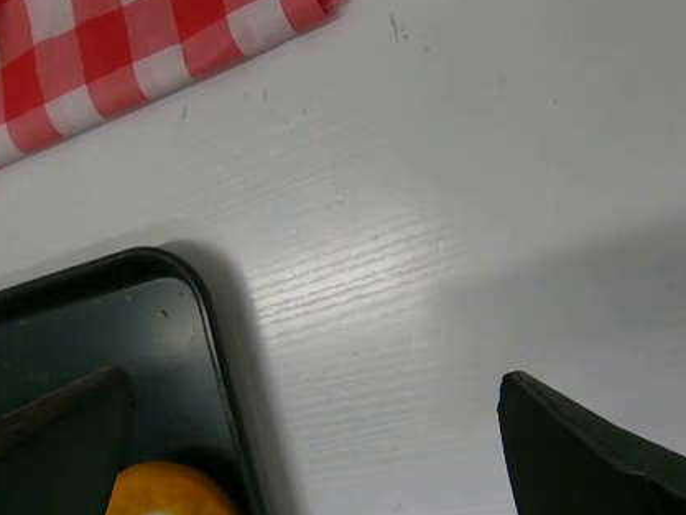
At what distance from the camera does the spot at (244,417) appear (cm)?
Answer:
It's roughly 33 centimetres from the lens.
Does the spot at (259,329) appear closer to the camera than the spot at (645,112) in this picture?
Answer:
no
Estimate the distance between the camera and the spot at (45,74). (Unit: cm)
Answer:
35 centimetres or so.
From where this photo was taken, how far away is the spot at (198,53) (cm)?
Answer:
Roughly 32 centimetres.
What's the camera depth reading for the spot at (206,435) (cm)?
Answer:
It's 34 centimetres away.
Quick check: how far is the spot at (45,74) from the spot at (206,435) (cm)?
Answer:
Approximately 21 centimetres.
